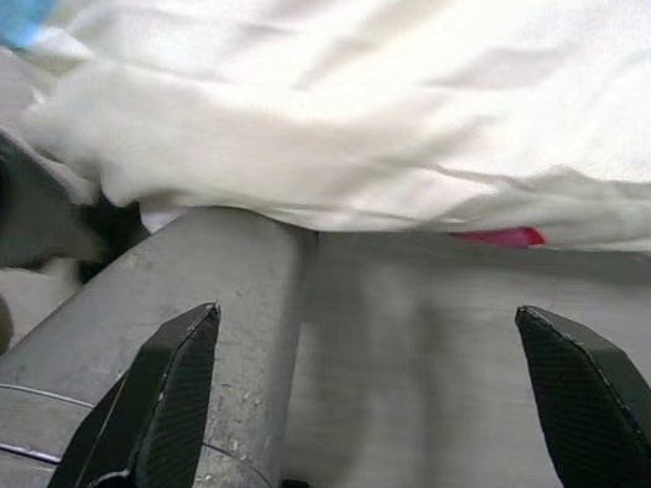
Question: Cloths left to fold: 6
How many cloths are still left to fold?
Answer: 6 cloths

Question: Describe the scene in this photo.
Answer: A rumpled pale cloth fills the top of the view and hangs over a grey surface, with a bit of red or pink showing at its lower edge. Two dark gripper fingers reach in from the bottom left and right, and a scuffed grey structure with thin wires in front of it is on the left.

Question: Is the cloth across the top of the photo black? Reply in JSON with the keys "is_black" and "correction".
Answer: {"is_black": false, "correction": "The cloth across the top is white or cream, not black."}

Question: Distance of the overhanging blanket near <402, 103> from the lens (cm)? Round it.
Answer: That's 18 centimeters.

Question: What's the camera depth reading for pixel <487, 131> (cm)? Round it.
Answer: Somewhere near 19 centimeters.

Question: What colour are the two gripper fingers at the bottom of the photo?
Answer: The gripper fingers are black.

